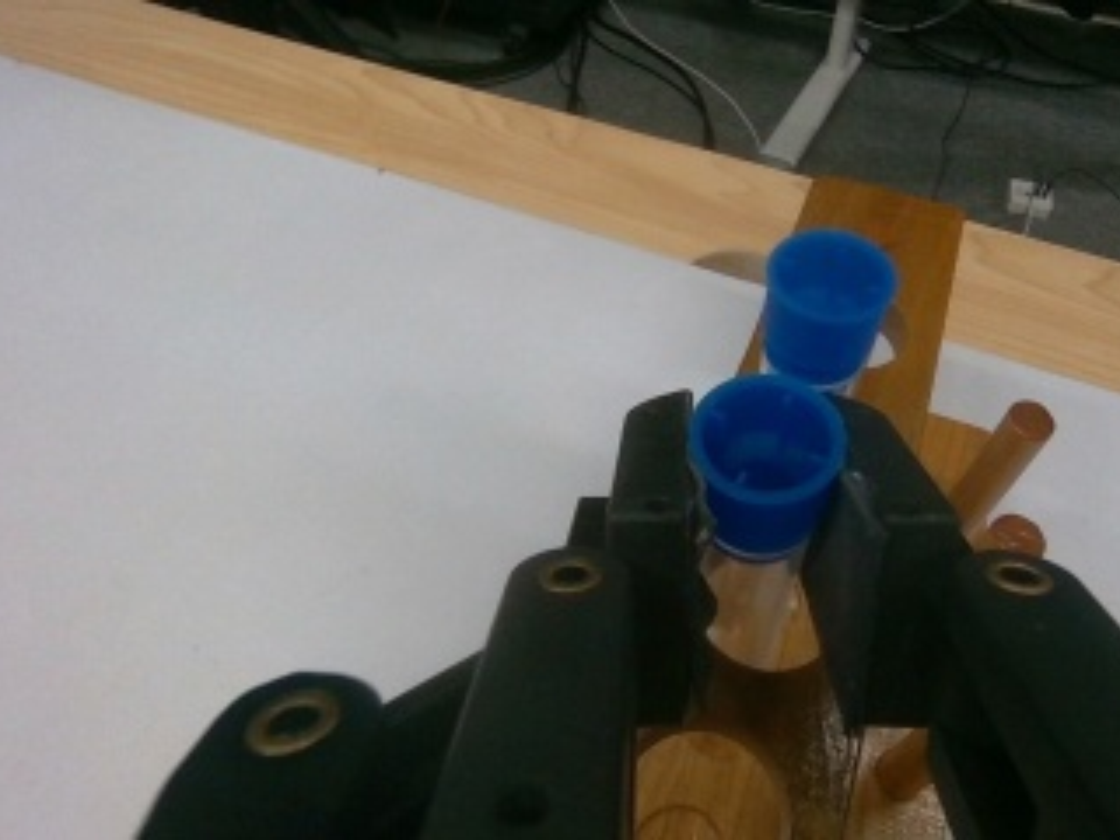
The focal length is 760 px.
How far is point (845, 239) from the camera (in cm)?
8.1
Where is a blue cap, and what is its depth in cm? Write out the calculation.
Position in the image: (831, 274)
Edges: (822, 384), (835, 234)
Apparent span = √((835 − 822)² + (384 − 234)²) = 151 px
Real span ≈ 1.6 cm
Depth = focal length × real span ÷ apparent span = 760 × 1.6 ÷ 151 = 8.1 cm
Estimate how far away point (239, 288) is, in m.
0.267
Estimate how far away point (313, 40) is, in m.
1.328
